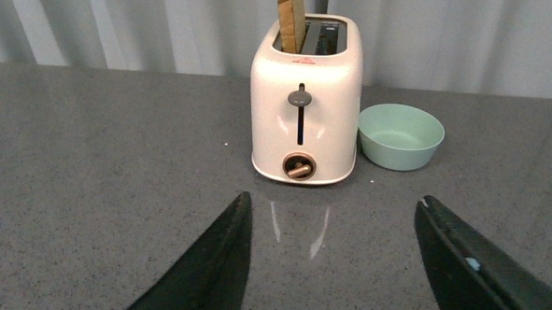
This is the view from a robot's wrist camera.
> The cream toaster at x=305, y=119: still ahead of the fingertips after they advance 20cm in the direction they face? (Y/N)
Y
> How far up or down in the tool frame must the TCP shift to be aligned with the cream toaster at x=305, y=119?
down by 12.3cm
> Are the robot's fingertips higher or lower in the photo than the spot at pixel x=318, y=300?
higher
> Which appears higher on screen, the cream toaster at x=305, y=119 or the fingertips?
the cream toaster at x=305, y=119
